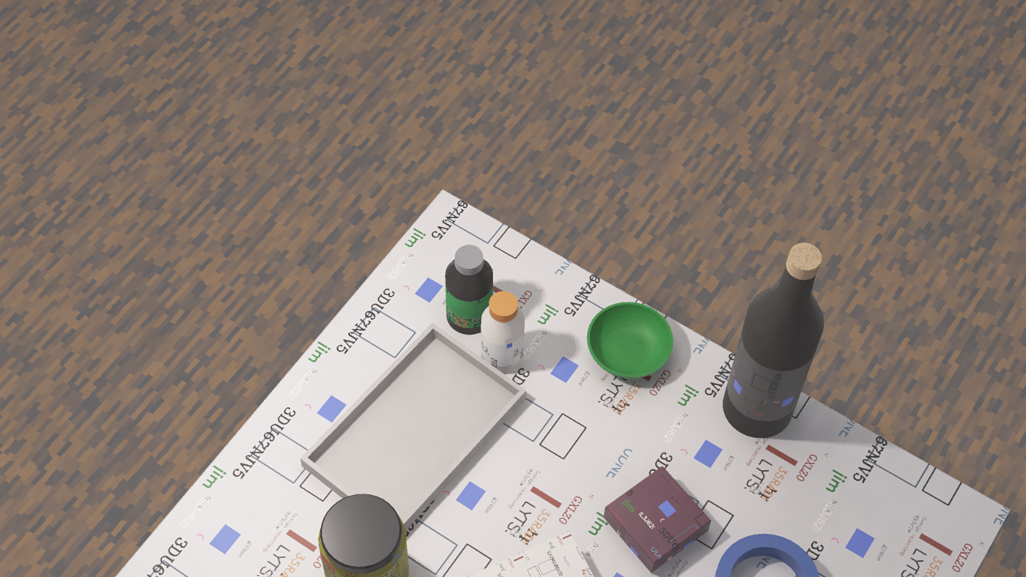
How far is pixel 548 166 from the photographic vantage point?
9.536 ft

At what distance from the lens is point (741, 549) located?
1.66 m

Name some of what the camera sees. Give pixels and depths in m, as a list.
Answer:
- tray [415, 425]: 1.745 m
- bottle [775, 349]: 1.589 m

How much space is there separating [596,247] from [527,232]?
4.85 inches

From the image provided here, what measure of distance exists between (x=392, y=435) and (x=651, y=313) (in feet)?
1.03

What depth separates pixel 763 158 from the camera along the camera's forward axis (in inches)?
115.14

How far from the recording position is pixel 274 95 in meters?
2.98

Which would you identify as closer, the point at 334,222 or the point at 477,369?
the point at 477,369

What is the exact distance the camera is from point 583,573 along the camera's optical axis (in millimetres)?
1629

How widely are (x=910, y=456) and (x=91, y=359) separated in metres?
1.46

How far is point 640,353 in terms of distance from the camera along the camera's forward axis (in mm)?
1795

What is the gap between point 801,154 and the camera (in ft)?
9.61

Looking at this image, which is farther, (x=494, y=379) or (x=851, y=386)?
(x=851, y=386)

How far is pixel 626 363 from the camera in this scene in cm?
178.8

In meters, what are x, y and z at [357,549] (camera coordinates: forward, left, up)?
(1.554, 0.147, -0.247)

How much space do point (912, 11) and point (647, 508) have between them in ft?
5.70

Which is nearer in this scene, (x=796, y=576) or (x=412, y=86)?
(x=796, y=576)

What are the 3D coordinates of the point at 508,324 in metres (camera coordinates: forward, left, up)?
(1.707, 0.004, -0.038)
